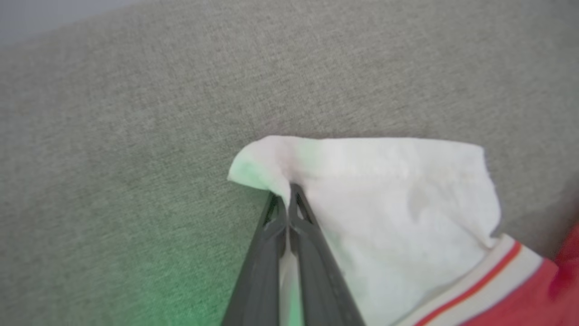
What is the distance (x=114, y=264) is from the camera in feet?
0.33

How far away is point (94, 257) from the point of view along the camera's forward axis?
99 millimetres

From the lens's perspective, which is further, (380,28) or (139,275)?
(380,28)

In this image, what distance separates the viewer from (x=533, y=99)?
5.25 inches

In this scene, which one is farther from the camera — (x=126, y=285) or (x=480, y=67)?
(x=480, y=67)

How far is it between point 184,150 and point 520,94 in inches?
7.92

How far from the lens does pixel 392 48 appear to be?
0.421 ft

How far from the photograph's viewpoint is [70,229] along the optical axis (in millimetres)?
100

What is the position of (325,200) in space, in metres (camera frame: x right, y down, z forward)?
(0.019, 0.023, 0.113)

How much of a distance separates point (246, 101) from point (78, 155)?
0.280 feet

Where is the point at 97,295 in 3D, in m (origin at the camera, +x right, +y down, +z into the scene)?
(-0.087, 0.064, 0.097)

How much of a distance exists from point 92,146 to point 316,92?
11.6cm

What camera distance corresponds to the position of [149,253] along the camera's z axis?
10.2cm

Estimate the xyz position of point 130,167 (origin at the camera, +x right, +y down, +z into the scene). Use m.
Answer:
(-0.076, 0.006, 0.106)

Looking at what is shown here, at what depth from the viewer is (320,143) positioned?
0.375ft

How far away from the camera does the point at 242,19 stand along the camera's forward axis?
125 mm

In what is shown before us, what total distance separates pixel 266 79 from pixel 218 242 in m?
0.09

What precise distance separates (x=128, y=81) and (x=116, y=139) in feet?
0.10

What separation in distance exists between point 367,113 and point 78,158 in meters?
0.15

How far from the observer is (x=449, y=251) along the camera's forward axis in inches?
4.34
